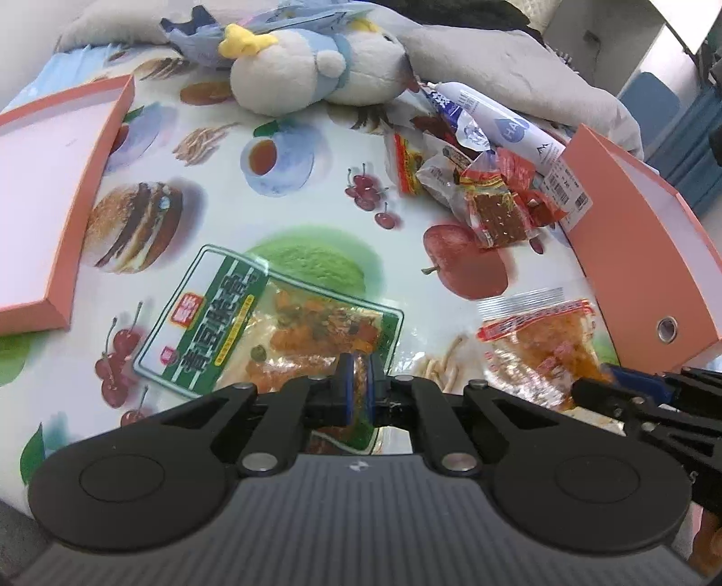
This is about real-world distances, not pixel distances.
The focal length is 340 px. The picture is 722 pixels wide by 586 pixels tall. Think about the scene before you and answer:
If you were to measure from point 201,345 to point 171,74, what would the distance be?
15.38 inches

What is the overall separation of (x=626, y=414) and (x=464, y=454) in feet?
0.441

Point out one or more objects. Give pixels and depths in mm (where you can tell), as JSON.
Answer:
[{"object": "grey pillow", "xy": [497, 59], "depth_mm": 518}, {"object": "orange lid", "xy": [54, 203]}, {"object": "printed cloth", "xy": [316, 180], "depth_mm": 290}, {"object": "white tube", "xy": [501, 122], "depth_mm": 397}, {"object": "green snack packet", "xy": [253, 325], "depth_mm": 198}, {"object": "open orange box", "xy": [641, 271], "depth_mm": 250}]

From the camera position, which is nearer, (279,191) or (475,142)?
(279,191)

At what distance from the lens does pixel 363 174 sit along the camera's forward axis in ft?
1.028

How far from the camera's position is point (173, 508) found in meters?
0.042

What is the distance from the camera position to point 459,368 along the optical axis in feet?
0.722

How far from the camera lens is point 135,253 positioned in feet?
0.653

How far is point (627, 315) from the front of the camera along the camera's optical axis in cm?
26.5

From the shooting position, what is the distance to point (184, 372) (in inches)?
6.62

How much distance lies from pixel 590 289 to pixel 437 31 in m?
0.525

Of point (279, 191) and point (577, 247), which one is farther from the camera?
point (577, 247)

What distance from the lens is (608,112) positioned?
581 mm

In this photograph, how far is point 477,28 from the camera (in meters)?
0.597

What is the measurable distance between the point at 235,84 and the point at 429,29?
0.442 metres

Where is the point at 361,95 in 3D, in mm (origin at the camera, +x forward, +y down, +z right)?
(339, -210, 1)

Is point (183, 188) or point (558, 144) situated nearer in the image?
point (183, 188)

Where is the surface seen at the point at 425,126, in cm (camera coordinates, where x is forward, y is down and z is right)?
(39.6, -20.0, 8.3)
